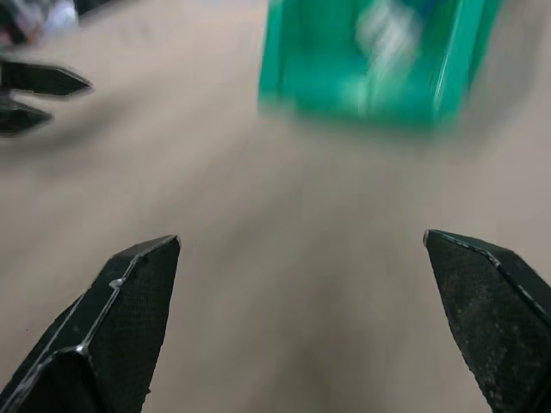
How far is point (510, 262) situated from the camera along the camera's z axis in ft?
0.232

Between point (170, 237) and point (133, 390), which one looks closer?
point (133, 390)

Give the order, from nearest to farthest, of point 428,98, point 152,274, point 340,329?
point 152,274
point 340,329
point 428,98

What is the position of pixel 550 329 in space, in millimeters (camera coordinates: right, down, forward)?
(47, 21, 57)

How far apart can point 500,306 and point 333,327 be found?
6.4cm

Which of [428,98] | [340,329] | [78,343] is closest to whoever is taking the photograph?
[78,343]

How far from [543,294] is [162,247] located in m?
0.082

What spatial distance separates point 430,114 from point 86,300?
17.7 cm

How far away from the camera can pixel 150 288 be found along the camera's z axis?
0.257 ft

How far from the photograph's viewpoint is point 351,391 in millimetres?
102

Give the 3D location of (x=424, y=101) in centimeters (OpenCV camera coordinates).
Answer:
(8.0, -5.5, 17.6)

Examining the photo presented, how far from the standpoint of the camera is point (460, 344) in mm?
82

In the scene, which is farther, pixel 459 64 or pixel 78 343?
pixel 459 64

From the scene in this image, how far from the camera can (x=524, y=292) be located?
0.206ft

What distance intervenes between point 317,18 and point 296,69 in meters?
0.046

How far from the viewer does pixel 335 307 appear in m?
0.129

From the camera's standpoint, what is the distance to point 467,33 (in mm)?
175

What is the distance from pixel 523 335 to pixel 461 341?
0.021 meters

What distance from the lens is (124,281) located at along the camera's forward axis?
0.221ft

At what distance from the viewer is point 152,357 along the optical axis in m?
0.078

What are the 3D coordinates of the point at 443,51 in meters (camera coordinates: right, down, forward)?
(0.091, -0.082, 0.177)

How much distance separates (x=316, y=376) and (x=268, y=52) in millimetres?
188

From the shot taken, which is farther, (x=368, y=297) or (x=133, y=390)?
(x=368, y=297)
